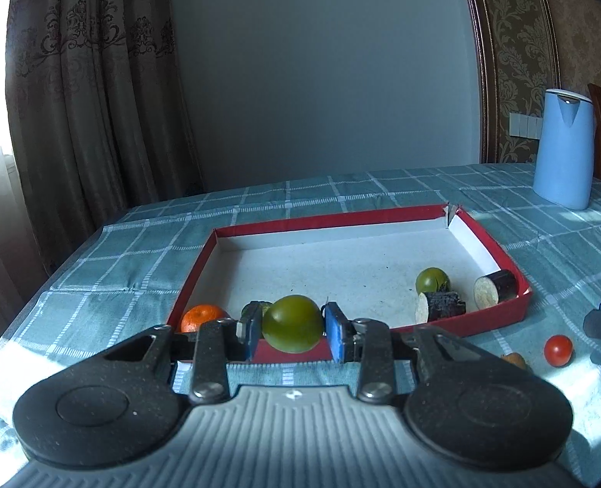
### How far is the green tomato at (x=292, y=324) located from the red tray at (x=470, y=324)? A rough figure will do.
15 centimetres

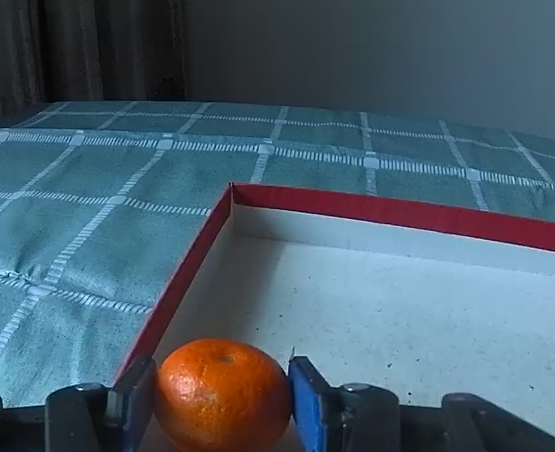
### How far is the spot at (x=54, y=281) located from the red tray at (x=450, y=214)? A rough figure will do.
23 centimetres

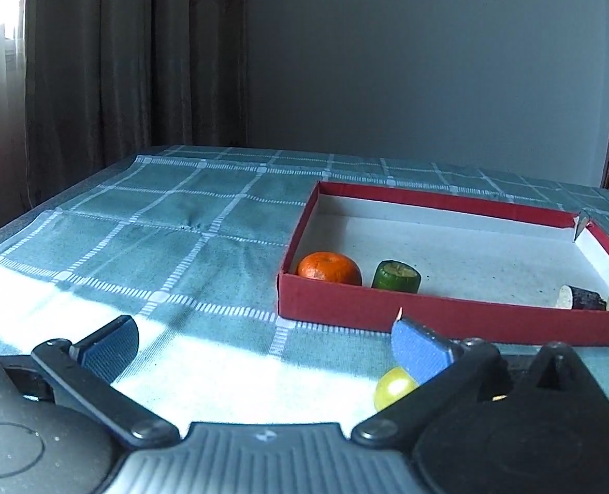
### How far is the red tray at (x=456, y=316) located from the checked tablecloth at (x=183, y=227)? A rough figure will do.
26 centimetres

